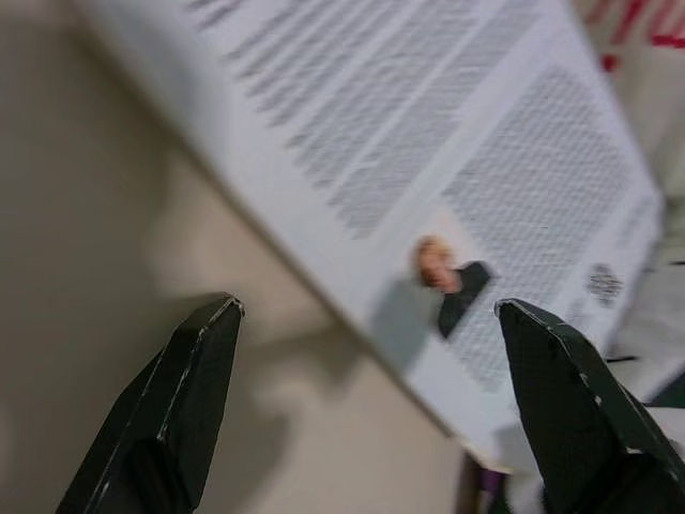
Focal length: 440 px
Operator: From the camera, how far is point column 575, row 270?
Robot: ~178 mm
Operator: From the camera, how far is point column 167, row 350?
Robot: ~80 mm
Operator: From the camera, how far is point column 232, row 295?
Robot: ~110 mm
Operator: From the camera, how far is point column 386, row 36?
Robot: ~116 mm
